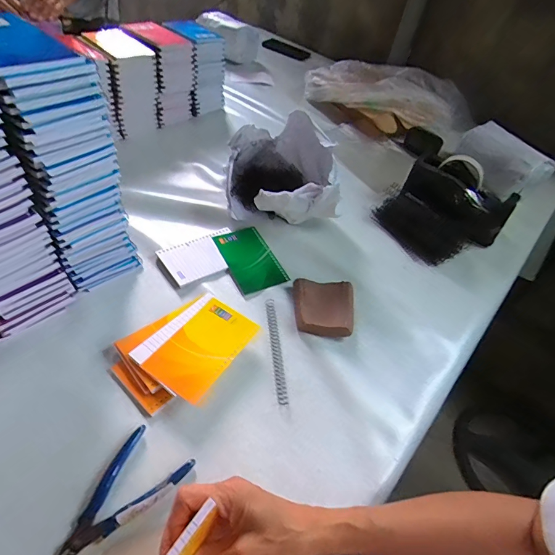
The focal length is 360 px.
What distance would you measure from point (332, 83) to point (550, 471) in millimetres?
1564

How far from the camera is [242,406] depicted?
0.422 m

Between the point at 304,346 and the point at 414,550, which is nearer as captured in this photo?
the point at 414,550

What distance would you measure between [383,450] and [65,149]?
18.58 inches

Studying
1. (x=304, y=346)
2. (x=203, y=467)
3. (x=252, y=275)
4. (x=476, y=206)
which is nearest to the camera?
(x=203, y=467)

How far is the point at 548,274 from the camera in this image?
121.3 cm

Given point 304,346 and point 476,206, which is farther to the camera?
point 476,206

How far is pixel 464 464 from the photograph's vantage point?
130.5cm

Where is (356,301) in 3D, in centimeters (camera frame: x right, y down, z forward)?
(11.9, 3.7, 54.5)

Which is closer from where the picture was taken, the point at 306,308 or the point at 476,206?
the point at 306,308

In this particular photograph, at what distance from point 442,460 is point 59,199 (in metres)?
1.386

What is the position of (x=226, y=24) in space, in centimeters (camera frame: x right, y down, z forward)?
(-15.7, -77.1, 110.5)

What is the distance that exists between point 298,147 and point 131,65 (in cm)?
36.1

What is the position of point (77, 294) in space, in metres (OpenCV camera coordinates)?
(-0.270, 0.023, 0.488)

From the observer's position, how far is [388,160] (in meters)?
0.903

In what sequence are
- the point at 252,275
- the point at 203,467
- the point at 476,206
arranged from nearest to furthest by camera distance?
the point at 203,467, the point at 252,275, the point at 476,206

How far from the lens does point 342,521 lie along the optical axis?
0.308m

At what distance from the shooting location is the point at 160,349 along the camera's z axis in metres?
0.430

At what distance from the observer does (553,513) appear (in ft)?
0.952

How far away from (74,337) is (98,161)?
0.217 metres

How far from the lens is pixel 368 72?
102.8 cm

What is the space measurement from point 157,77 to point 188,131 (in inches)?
6.08

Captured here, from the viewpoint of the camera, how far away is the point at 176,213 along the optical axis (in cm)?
63.0
